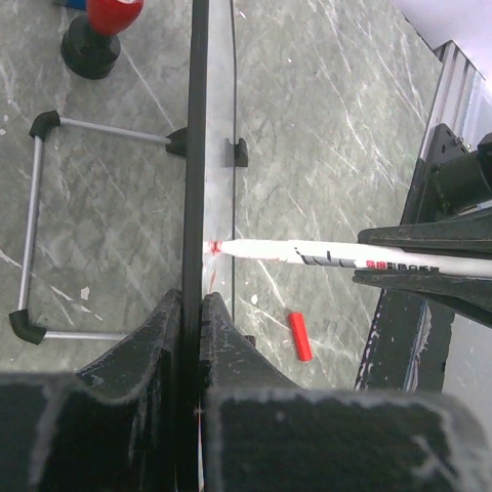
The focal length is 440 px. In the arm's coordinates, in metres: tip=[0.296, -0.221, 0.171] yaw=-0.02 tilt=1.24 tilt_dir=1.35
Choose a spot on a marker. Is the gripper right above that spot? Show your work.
Marker: at (361, 256)
Where the gripper would land: (74, 339)
Gap right in the image ≈ 0.067 m
Gap up in the image ≈ 0.021 m
Image right, in the arm's axes = (cos(yaw), sin(yaw)) = (cos(-0.02), sin(-0.02)) = (1.000, -0.020)
Image up, in the arm's axes = (-sin(yaw), cos(yaw)) = (0.020, 1.000)
Move = gap right × image right + gap up × image up = 0.067 × (1.000, -0.020) + 0.021 × (0.020, 1.000) = (0.067, 0.020) m
New position = tip + move = (0.296, -0.221) + (0.067, 0.020) = (0.363, -0.201) m
Distance to move = √(0.067² + 0.020²) = 0.070 m
Lined up (within 0.02 m)? 0.070 ≥ 0.02, so no
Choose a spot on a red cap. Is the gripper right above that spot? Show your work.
Red cap: at (295, 318)
Where the gripper would land: (74, 339)
Gap right in the image ≈ 0.184 m
Gap up in the image ≈ 0.029 m
Image right, in the arm's axes = (cos(yaw), sin(yaw)) = (cos(-0.02), sin(-0.02)) = (1.000, -0.020)
Image up, in the arm's axes = (-sin(yaw), cos(yaw)) = (0.020, 1.000)
Move = gap right × image right + gap up × image up = 0.184 × (1.000, -0.020) + 0.029 × (0.020, 1.000) = (0.185, 0.025) m
New position = tip + move = (0.296, -0.221) + (0.185, 0.025) = (0.481, -0.196) m
Distance to move = √(0.185² + 0.025²) = 0.187 m
Lined up (within 0.02 m)? 0.187 ≥ 0.02, so no
